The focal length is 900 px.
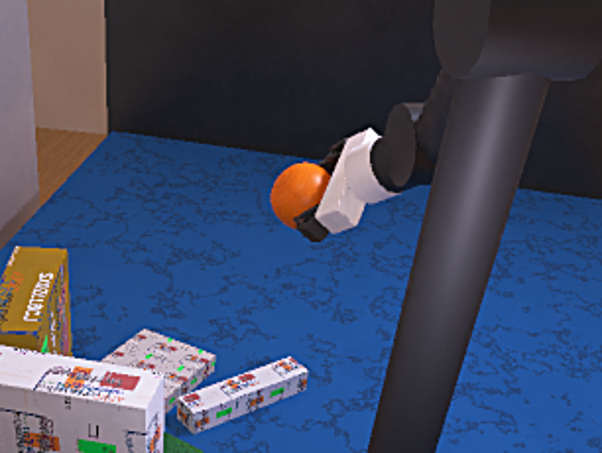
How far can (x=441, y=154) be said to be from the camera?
655 millimetres

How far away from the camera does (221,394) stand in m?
1.22

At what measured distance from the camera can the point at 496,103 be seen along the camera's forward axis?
605mm

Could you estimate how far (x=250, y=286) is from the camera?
5.124 feet

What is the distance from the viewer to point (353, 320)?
149.2cm

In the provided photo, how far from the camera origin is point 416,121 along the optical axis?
2.863 ft

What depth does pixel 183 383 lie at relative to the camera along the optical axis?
124.8cm

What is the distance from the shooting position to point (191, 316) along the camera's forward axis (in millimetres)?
1458
